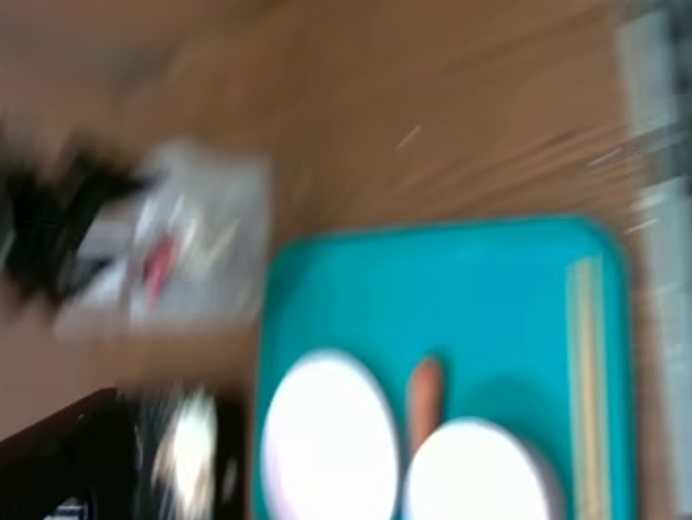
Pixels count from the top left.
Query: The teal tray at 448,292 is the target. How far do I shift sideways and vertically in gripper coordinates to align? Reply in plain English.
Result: Go 0.8 cm right and 23.0 cm down.
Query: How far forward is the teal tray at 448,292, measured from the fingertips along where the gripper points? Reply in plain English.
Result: Estimated 38.6 cm.
